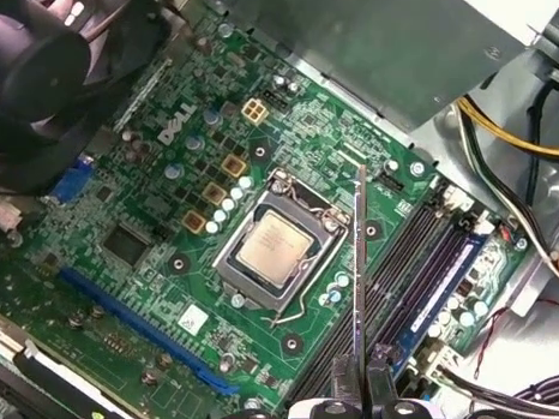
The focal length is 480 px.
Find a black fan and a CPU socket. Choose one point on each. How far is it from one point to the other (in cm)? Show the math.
Black fan: pixel (43, 69), depth ≈ 15.5 cm
CPU socket: pixel (287, 240), depth ≈ 25.6 cm
Difference across the image ≈ 9.8 cm
Depth difference = 25.6 − 15.5 = 10.1 cm
Straight-line distance = √(difference across the image² + depth difference²) = √(9.8² + 10.1²) = 14.1 cm
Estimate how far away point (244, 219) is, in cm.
25.7
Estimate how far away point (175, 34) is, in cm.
23.5
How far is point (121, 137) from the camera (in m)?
0.259
